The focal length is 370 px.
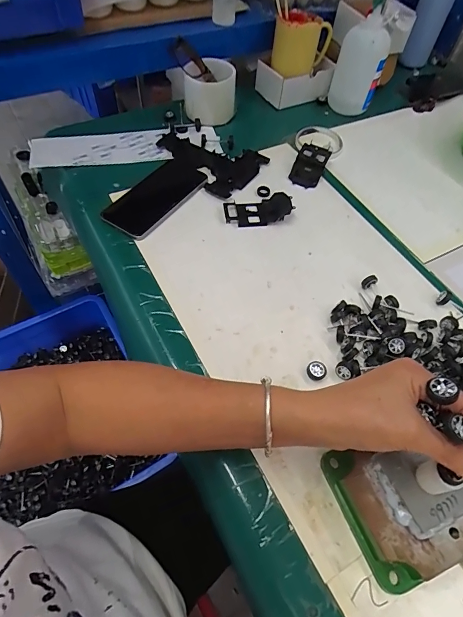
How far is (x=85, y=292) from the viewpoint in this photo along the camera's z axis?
1.014 m

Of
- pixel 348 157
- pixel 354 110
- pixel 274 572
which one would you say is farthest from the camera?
pixel 354 110

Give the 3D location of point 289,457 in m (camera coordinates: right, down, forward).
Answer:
(0.056, 0.144, 0.361)

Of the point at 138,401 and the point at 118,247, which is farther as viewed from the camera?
the point at 118,247

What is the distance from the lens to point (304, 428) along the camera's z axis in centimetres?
27.4

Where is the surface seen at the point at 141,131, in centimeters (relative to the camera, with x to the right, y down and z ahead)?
(-15.1, -29.6, 62.1)

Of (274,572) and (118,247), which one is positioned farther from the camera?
(118,247)

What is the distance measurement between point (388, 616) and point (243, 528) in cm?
12.9

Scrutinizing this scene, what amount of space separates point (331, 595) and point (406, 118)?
0.764 metres

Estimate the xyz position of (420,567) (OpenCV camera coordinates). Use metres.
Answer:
(0.147, 0.202, 0.289)

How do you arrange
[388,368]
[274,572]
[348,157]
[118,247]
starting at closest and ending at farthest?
[388,368]
[274,572]
[118,247]
[348,157]

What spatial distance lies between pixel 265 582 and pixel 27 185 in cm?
93.4

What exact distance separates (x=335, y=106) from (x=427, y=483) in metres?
0.657

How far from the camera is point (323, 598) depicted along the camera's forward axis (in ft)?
0.978

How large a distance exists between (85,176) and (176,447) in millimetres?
446

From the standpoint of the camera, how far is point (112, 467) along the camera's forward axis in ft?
2.701

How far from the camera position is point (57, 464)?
2.588ft

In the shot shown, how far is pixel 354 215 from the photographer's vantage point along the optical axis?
1.781 ft

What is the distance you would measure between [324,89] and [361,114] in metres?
0.084

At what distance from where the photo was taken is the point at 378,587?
305mm

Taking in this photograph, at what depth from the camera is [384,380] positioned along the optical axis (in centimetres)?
27.7

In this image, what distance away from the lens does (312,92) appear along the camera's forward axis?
0.688 meters
